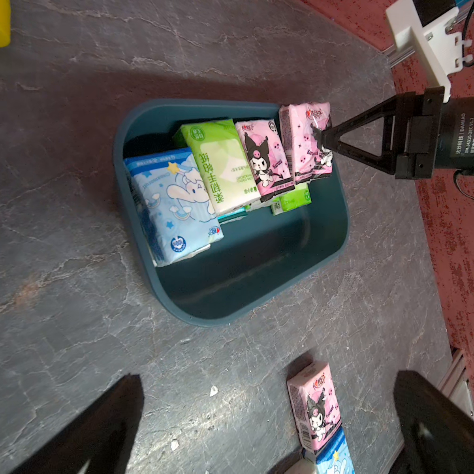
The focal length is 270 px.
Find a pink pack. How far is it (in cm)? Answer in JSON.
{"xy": [310, 386], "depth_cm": 29.9}
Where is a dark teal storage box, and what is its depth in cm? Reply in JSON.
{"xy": [271, 251], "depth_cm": 32.3}
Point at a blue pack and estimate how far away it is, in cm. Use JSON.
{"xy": [171, 196], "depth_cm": 19.1}
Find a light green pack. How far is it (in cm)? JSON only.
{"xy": [213, 140], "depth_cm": 22.6}
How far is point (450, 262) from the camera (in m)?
0.671
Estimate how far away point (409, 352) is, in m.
0.510
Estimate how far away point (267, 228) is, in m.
0.325
